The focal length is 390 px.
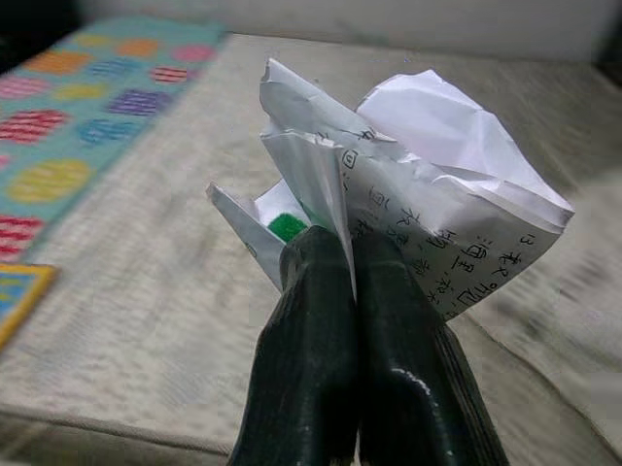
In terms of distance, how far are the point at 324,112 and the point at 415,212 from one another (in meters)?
0.032

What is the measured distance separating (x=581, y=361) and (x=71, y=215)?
0.724 meters

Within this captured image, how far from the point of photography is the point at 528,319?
1.443 ft

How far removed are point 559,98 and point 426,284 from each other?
1.215m

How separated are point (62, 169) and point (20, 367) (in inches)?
16.06

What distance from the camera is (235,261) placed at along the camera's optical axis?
58.1 cm

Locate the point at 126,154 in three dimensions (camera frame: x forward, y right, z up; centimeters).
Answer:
(77.4, -35.9, 14.9)

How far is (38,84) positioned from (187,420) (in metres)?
0.937

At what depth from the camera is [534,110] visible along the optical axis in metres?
0.998

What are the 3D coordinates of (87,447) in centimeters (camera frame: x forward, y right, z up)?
(40.2, -22.4, -22.0)

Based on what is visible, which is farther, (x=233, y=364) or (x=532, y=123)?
(x=532, y=123)

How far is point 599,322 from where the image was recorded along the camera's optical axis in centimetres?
39.0

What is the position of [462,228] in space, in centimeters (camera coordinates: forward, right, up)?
(8.6, 3.3, 0.0)

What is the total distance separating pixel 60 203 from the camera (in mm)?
660

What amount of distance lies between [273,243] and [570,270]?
443 mm

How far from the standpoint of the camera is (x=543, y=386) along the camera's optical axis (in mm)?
452

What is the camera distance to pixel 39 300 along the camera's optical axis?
52.0 centimetres

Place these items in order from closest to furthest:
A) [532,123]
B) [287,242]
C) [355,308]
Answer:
[355,308] → [287,242] → [532,123]

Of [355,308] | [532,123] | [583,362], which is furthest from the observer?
[532,123]

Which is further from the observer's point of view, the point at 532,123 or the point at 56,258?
the point at 532,123

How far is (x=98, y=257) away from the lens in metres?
0.577

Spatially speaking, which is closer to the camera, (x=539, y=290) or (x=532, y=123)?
(x=539, y=290)

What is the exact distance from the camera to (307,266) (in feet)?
0.225
